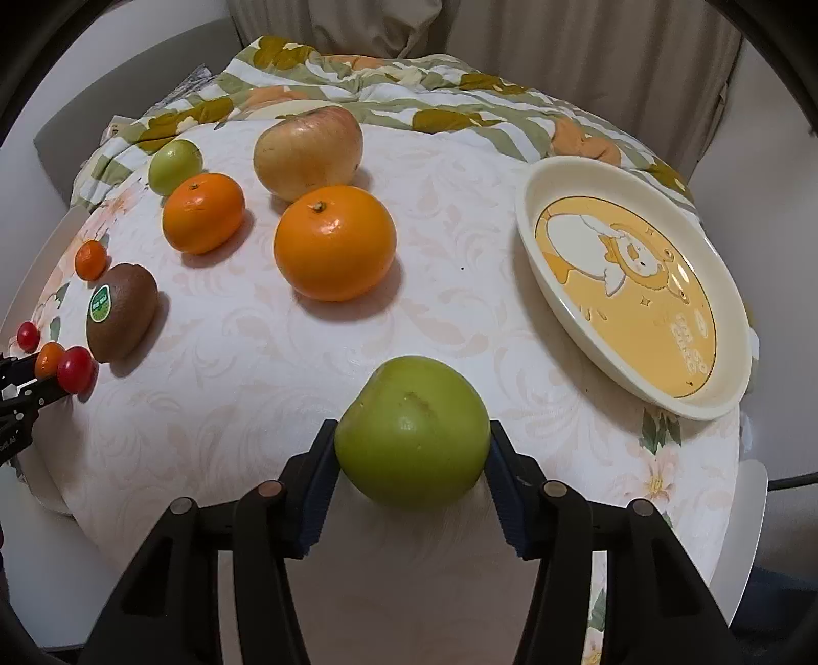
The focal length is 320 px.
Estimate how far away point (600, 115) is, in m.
0.807
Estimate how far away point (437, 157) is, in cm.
21.7
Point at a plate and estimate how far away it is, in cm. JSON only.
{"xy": [629, 275], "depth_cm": 16.6}
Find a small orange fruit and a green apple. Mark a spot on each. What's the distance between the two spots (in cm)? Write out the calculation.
Small orange fruit: pixel (333, 245), depth ≈ 11.9 cm
Green apple: pixel (413, 437), depth ≈ 8.3 cm
Difference across the image ≈ 7.3 cm
Depth difference = 11.9 − 8.3 = 3.6 cm
Total distance = √(difference across the image² + depth difference²) = √(7.3² + 3.6²) = 8.1 cm
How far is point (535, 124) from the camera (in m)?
0.522
